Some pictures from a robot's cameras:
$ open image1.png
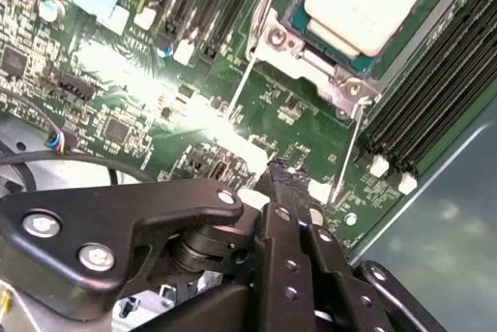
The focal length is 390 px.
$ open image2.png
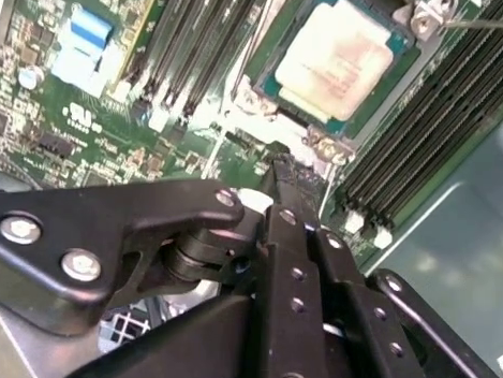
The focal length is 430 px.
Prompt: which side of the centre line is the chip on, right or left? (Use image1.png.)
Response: left

